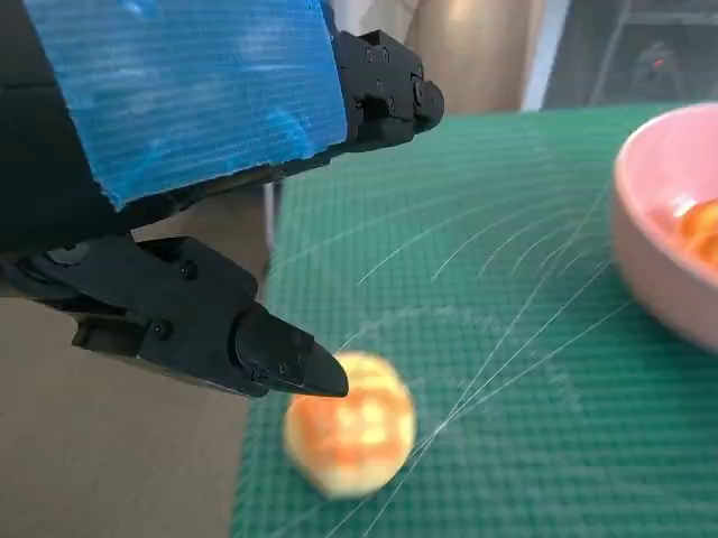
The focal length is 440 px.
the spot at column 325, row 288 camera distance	34 centimeters.
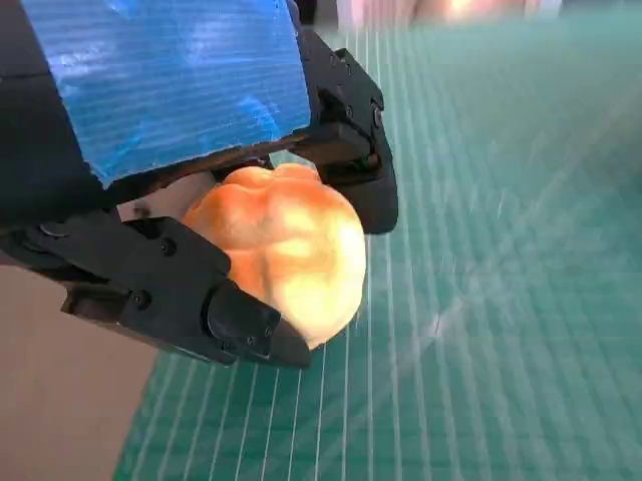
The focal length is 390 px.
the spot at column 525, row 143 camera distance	27 centimeters.
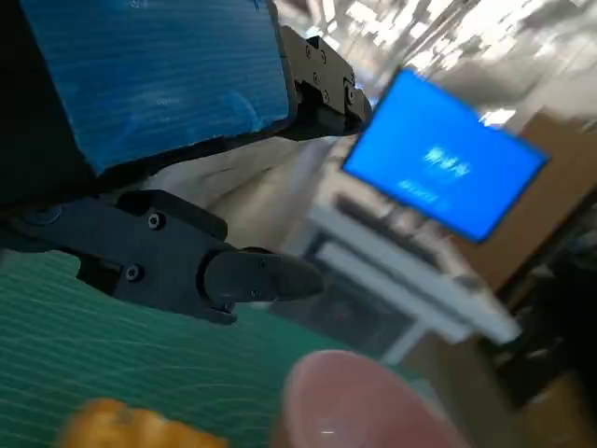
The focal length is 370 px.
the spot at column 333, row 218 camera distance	101 centimeters.
